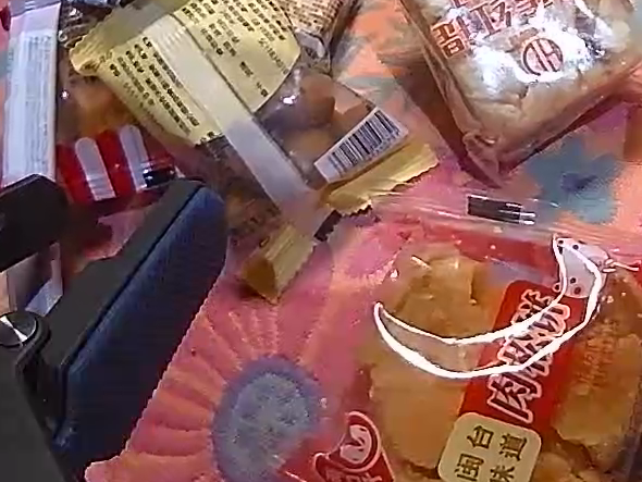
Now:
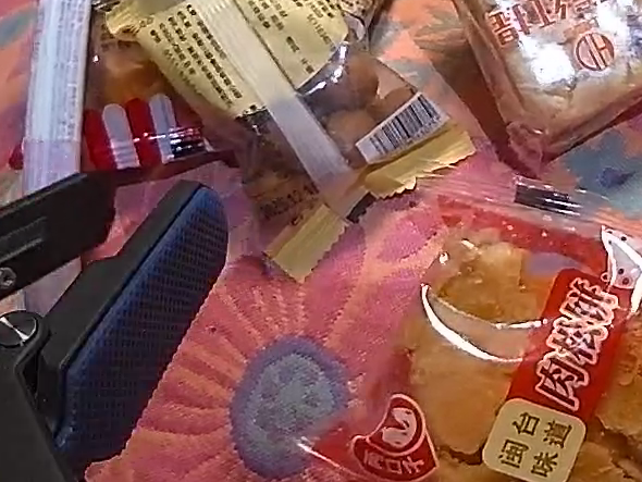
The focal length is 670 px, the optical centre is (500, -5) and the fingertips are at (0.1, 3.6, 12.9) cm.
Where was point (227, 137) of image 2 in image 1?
[193, 164]
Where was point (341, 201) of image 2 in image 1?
[307, 220]
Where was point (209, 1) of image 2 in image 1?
[164, 32]
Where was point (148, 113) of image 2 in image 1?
[119, 144]
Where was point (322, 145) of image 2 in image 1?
[281, 167]
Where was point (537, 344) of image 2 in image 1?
[489, 358]
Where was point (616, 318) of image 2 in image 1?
[568, 328]
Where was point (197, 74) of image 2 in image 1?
[156, 105]
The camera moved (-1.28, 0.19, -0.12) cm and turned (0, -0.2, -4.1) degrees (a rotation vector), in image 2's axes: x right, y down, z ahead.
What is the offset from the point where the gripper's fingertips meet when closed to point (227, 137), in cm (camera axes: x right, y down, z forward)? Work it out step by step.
Match in image 1: (193, 164)
Lens distortion: too large to triangulate
Depth ≈ 15.8 cm
Right of the camera ≈ -6.9 cm
Down from the camera ≈ 3.6 cm
Offset = (right, down, depth) - fingertips = (-6.9, 3.6, 15.8) - (0.1, 3.6, 12.9) = (-7.0, 0.0, 2.9) cm
Would the fingertips close on that exact spot? no
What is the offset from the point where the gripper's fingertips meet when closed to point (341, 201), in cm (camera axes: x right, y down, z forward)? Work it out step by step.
Match in image 1: (307, 220)
Lens distortion: too large to triangulate
Depth ≈ 16.1 cm
Right of the camera ≈ -4.0 cm
Down from the camera ≈ 5.2 cm
Offset = (right, down, depth) - fingertips = (-4.0, 5.2, 16.1) - (0.1, 3.6, 12.9) = (-4.1, 1.6, 3.2) cm
Would the fingertips close on that exact spot? no
